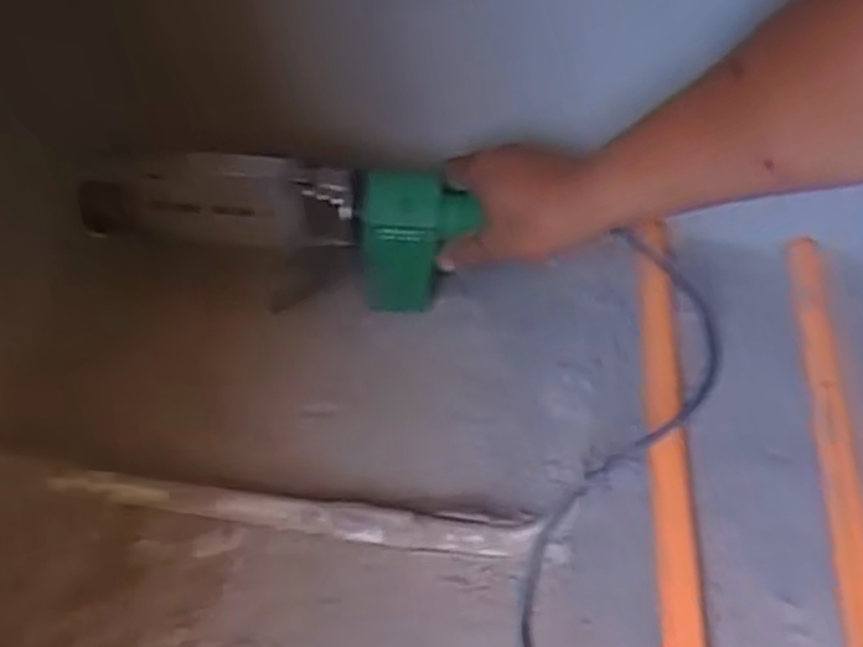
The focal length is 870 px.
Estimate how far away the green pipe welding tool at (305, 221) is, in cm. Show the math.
Edges: (77, 188), (476, 229)
True span across the line of sight ≈ 29.8 cm
Apparent span = √((476 − 77)² + (229 − 188)²) = 401 px
Depth = focal length × true span / apparent span = 870 × 29.8 / 401 = 64.7 cm
